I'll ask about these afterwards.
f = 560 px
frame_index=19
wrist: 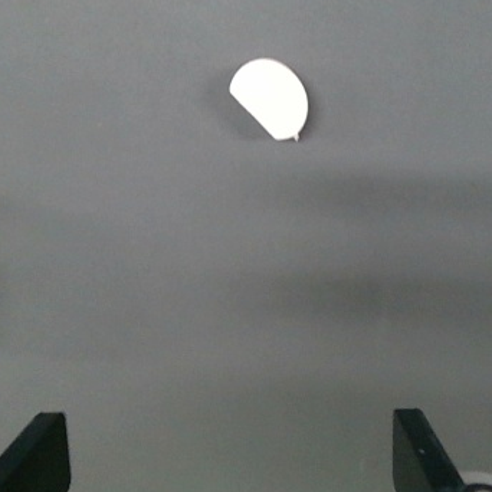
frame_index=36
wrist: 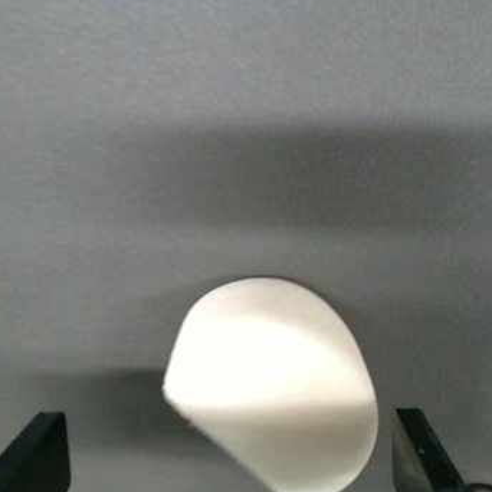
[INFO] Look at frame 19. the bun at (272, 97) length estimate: 6.7 centimeters
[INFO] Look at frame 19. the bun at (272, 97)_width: 4.6 centimeters
